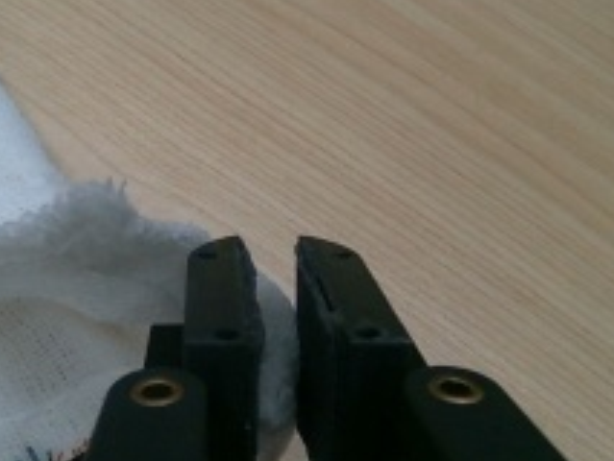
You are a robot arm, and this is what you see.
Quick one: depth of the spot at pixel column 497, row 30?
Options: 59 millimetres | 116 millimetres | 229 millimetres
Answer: 229 millimetres
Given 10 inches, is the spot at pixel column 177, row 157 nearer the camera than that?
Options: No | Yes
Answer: Yes
